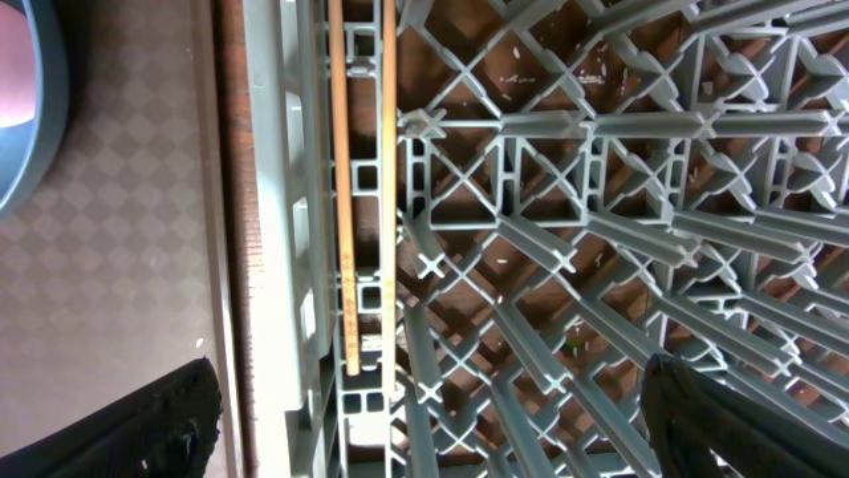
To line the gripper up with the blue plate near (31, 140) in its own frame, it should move 16.0 cm left and 3.5 cm up.
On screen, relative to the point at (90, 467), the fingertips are higher.
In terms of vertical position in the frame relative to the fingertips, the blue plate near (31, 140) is further up.
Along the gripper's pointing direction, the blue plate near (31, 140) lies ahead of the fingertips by 10.3 cm.
